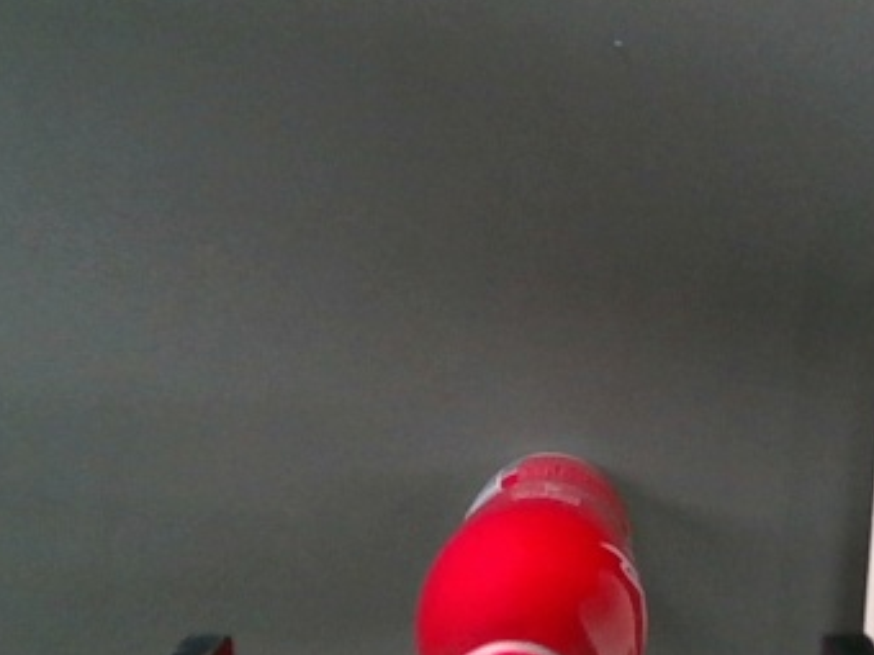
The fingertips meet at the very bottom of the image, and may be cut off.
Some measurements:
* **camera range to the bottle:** 172 mm
